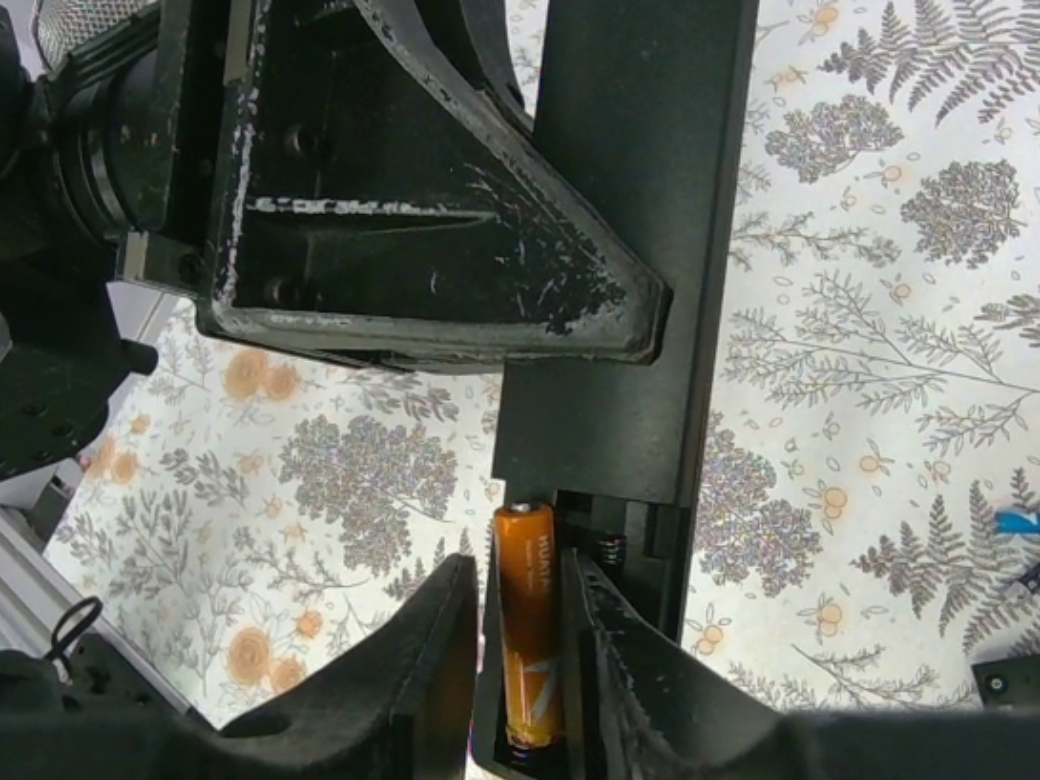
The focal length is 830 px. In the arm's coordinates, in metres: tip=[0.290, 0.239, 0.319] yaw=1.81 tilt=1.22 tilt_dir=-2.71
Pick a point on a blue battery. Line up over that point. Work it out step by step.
Blue battery: at (1016, 523)
Spot straight below the gripper: (516, 568)
Gap right in the image ≈ 0.106 m
Gap up in the image ≈ 0.061 m
Image right, in the arm's axes = (cos(yaw), sin(yaw)) = (cos(1.81), sin(1.81)) = (-0.237, 0.972)
Image up, in the arm's axes = (-sin(yaw), cos(yaw)) = (-0.972, -0.237)
Move = gap right × image right + gap up × image up = 0.106 × (-0.237, 0.972) + 0.061 × (-0.972, -0.237) = (-0.084, 0.089) m
New position = tip + move = (0.290, 0.239) + (-0.084, 0.089) = (0.206, 0.328) m
Distance to move = √((-0.084)² + 0.089²) = 0.122 m
Lined up before moving (within 0.02 m)? 0.122 ≥ 0.02, so no
